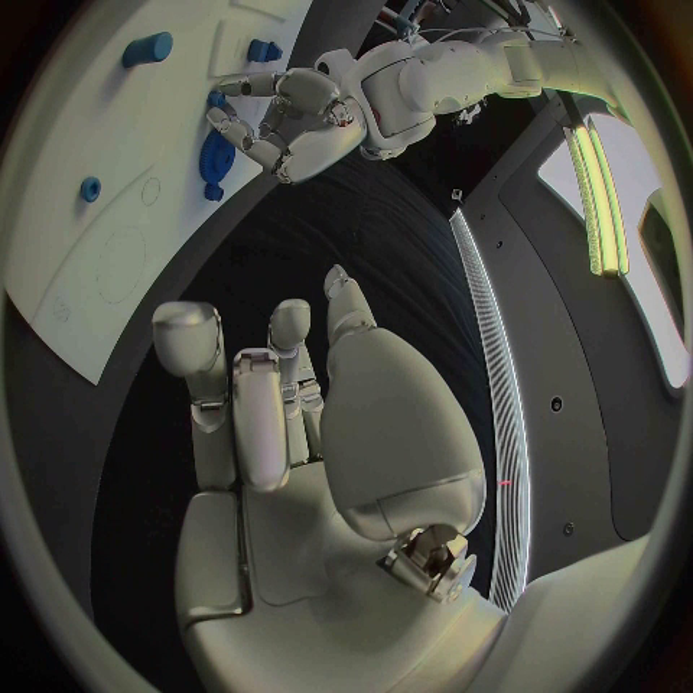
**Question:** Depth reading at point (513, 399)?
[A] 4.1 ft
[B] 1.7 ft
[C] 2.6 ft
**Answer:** [A]

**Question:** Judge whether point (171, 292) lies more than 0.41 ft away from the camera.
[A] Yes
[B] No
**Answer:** [A]

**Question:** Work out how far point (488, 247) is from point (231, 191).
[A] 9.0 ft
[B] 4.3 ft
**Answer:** [A]

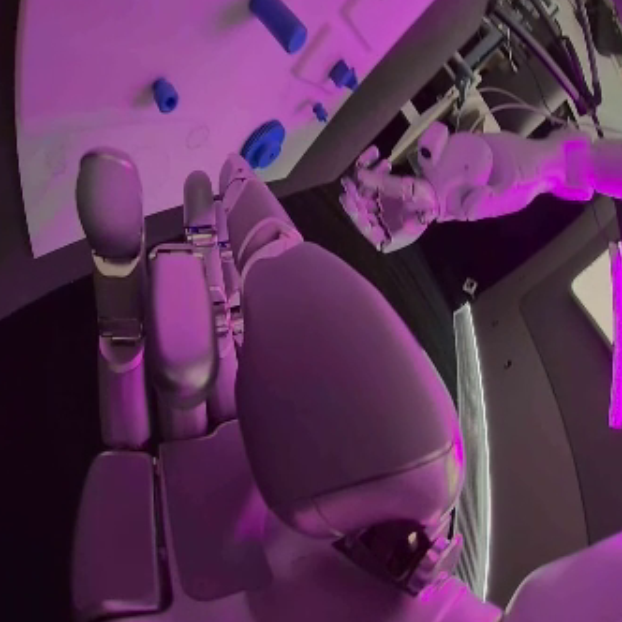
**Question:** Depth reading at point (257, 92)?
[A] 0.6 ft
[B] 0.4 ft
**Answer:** [A]

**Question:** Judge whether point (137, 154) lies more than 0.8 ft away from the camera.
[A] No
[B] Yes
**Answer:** [A]

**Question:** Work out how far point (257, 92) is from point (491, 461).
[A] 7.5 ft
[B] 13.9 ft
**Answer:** [A]

